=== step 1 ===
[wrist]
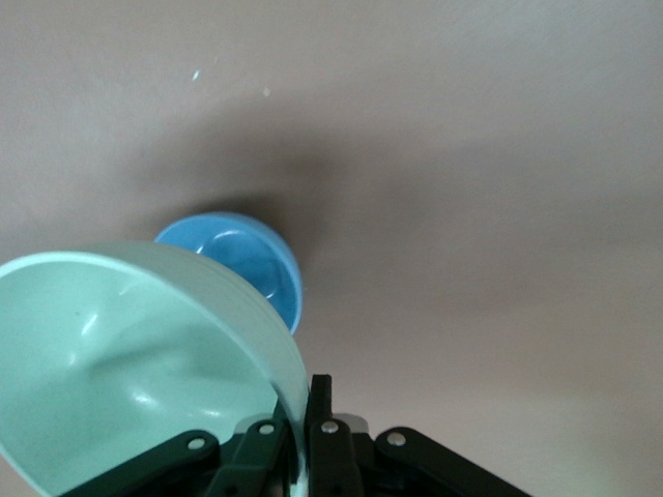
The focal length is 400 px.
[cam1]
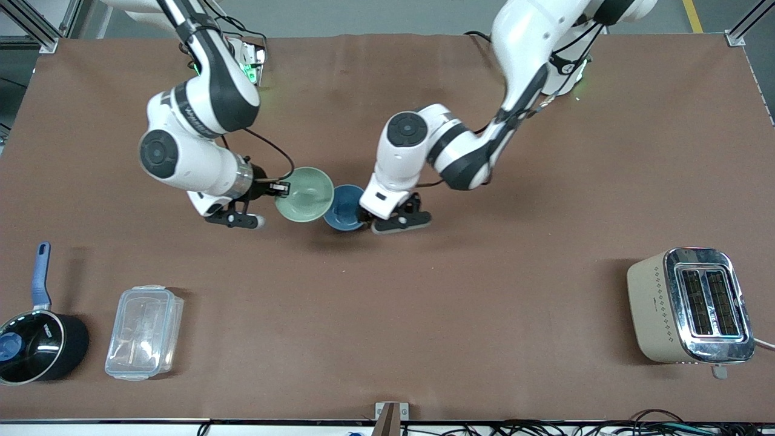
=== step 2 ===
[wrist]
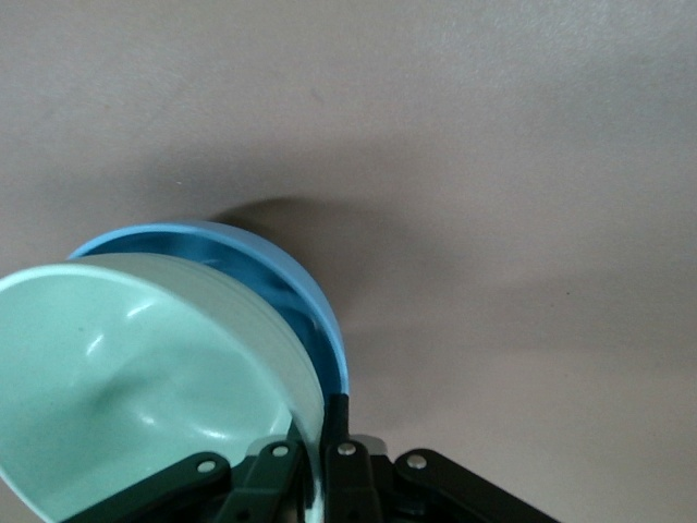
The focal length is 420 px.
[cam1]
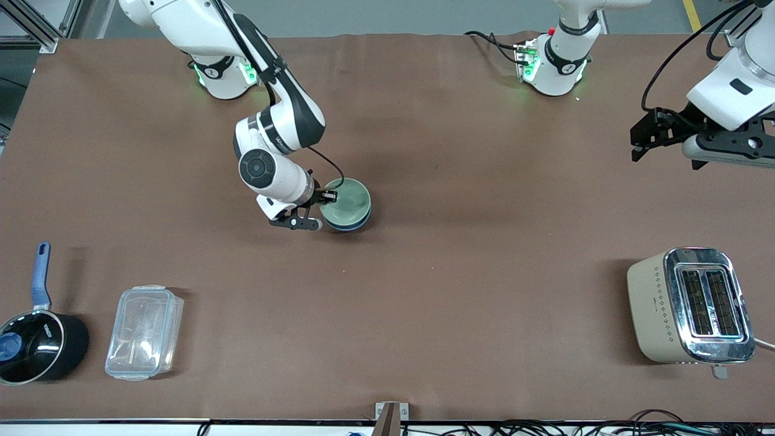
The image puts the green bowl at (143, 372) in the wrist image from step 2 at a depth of 186 mm.
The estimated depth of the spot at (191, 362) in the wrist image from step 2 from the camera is 187 mm.
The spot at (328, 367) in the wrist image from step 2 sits 192 mm from the camera.
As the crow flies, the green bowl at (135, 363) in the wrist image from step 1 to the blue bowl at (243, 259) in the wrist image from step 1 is 152 mm.
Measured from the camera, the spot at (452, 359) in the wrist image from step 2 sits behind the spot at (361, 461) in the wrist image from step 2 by 114 mm.
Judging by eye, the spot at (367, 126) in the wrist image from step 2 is 188 mm from the camera.
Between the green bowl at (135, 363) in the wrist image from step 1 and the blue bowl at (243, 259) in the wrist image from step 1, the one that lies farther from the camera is the blue bowl.
